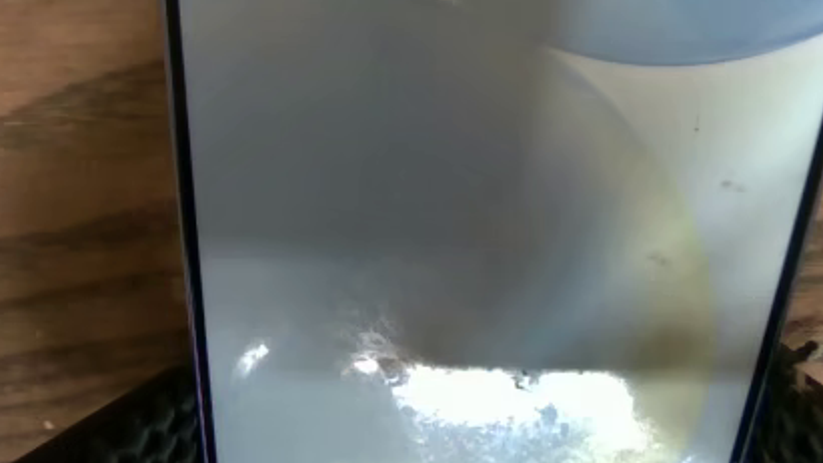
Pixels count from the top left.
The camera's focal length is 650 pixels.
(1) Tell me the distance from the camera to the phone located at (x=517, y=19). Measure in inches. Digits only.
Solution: 2.7
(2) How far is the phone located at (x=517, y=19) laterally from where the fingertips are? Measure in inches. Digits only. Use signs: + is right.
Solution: +0.3
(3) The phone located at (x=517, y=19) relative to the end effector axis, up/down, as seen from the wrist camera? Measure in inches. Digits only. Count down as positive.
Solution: -2.2
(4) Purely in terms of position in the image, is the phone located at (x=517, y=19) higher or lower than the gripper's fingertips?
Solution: higher
